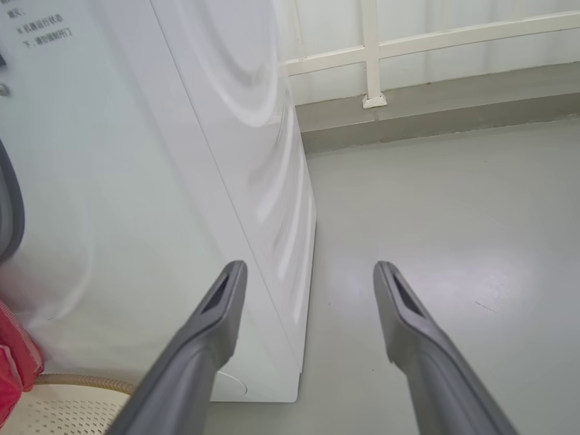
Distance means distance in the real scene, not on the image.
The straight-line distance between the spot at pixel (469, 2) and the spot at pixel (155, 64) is 1.150 metres.
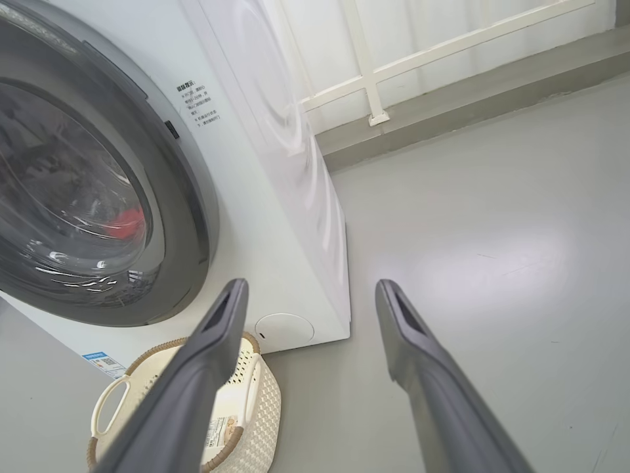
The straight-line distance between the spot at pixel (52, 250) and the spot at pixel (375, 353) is 0.631 metres.
